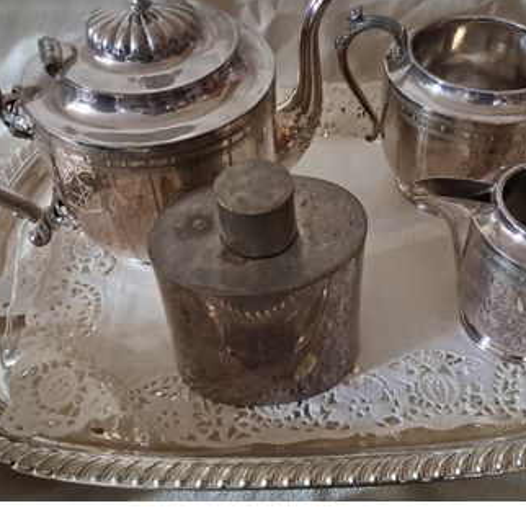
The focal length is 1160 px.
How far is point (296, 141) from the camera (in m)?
0.697
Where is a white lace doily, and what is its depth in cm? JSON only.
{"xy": [404, 334], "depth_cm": 65.9}
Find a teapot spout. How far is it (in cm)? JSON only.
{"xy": [307, 82], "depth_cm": 68.8}
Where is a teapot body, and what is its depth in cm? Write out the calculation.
Location: (146, 139)
Edge pixels: (51, 175), (273, 84)
Size in pixels = √((273 − 51)² + (175 − 84)²) = 240 px
Real size ≈ 12.7 cm
Distance = focal length × real size ÷ size in pixels = 1160 × 12.7 ÷ 240 = 61.4 cm
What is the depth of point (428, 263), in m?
0.703
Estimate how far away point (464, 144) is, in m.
0.674
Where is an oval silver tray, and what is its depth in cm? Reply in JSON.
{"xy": [203, 468], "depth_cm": 60.2}
